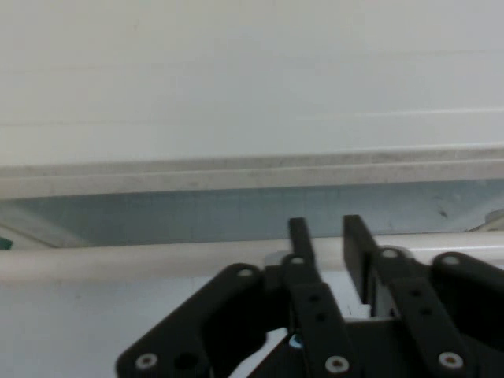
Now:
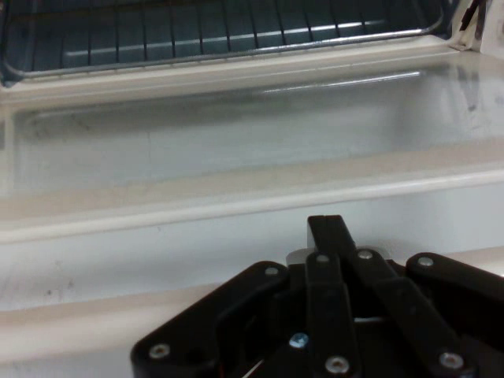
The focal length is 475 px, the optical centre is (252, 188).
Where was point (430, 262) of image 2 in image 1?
on the gripper
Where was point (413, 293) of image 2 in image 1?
on the gripper
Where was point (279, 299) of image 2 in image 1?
moved
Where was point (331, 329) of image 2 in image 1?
on the gripper
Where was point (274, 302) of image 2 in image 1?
moved
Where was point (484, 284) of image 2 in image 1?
on the gripper
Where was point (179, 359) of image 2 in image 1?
on the gripper
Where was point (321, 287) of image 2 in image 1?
on the gripper
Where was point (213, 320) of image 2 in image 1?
on the gripper
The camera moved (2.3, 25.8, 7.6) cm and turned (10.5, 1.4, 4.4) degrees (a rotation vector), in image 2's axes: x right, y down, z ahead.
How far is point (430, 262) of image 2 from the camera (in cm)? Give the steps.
In image 1: it moves with the camera, so can't triangulate
Estimated depth ≈ 14.5 cm
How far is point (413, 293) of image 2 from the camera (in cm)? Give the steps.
In image 1: it moves with the camera, so can't triangulate
Estimated depth ≈ 11.8 cm
